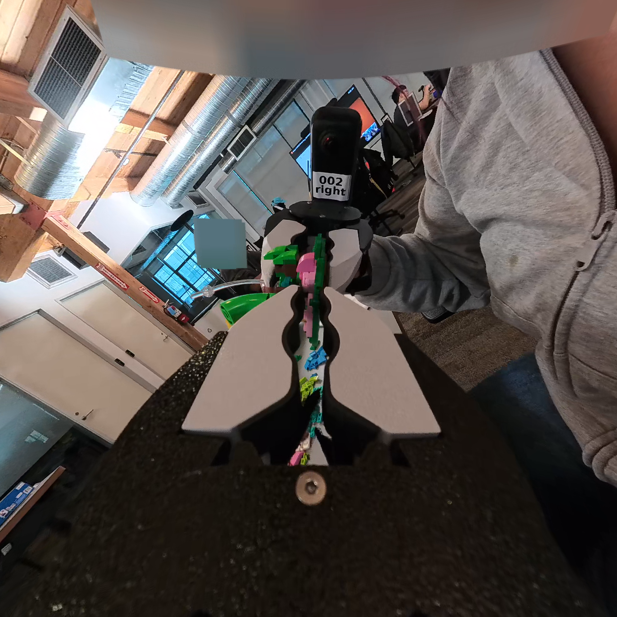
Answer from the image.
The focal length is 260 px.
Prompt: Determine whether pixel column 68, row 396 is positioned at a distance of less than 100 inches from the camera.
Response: No.

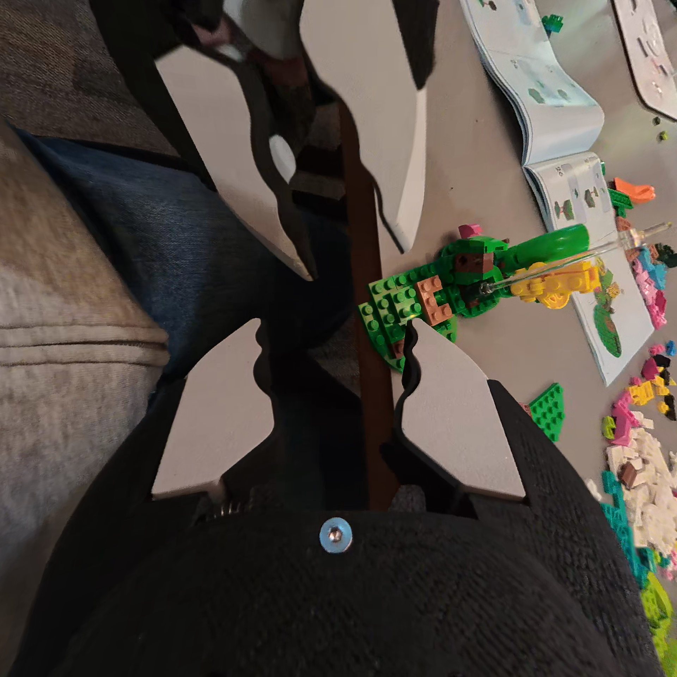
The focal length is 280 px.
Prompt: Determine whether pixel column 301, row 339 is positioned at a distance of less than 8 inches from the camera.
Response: No.

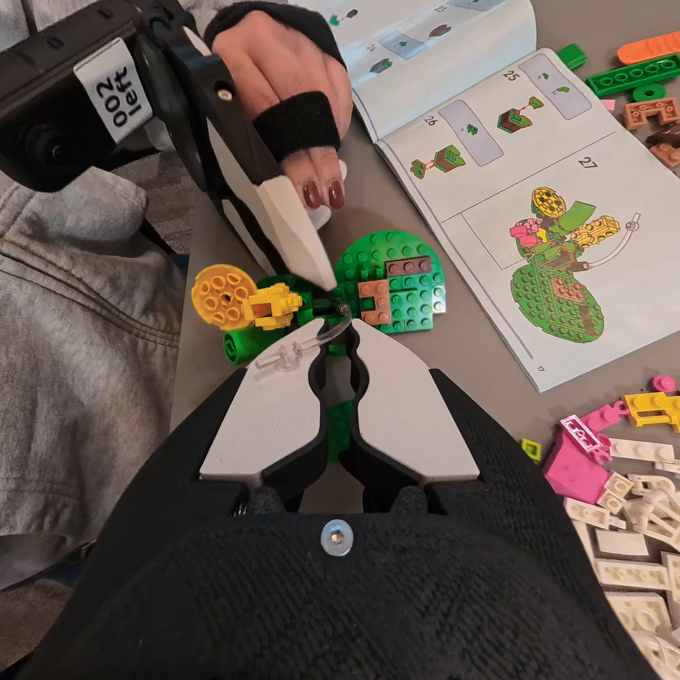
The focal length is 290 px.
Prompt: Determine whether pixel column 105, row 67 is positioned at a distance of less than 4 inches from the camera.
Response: No.

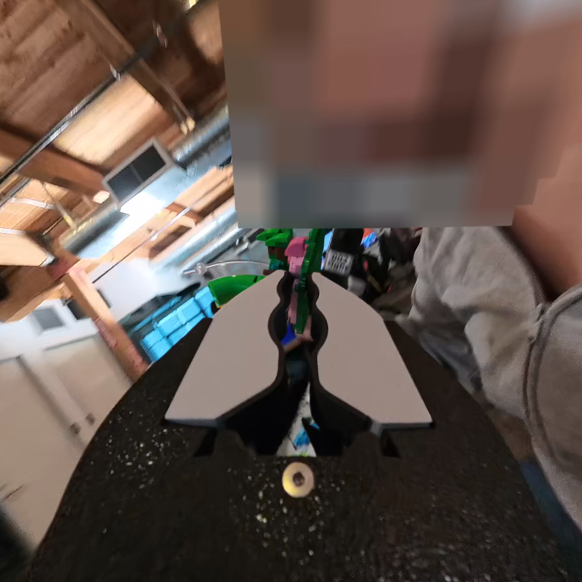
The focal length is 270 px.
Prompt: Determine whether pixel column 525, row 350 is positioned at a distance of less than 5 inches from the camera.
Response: No.

